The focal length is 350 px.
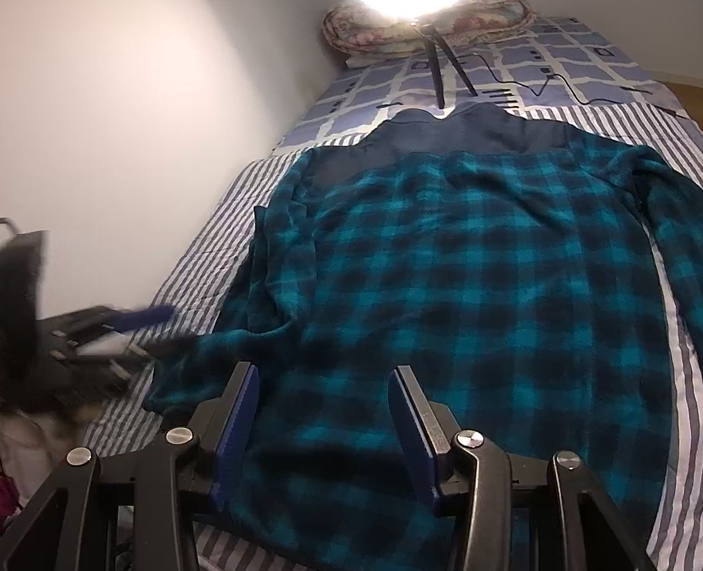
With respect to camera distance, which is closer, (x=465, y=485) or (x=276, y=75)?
(x=465, y=485)

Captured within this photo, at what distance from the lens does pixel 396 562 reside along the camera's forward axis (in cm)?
19.4

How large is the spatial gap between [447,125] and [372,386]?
425mm

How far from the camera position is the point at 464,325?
0.309 metres

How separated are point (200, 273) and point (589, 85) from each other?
846mm

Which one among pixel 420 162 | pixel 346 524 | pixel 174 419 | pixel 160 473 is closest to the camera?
pixel 160 473

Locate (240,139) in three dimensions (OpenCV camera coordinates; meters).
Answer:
(-0.251, -0.337, 0.729)

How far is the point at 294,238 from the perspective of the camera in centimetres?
45.2

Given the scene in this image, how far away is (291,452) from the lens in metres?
0.283

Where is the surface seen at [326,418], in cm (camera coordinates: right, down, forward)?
(-2.1, 11.9, 29.7)

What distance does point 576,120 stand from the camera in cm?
44.5

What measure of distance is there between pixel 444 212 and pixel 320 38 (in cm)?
92.6

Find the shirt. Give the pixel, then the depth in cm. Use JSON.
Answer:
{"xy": [485, 282], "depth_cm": 32.9}

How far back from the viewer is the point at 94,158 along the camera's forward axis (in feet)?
1.442

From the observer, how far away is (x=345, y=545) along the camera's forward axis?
0.213 m

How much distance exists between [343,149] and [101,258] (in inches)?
18.41

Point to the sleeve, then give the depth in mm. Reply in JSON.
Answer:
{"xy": [225, 339], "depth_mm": 365}

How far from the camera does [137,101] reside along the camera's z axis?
19.25 inches

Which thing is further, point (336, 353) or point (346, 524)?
point (336, 353)
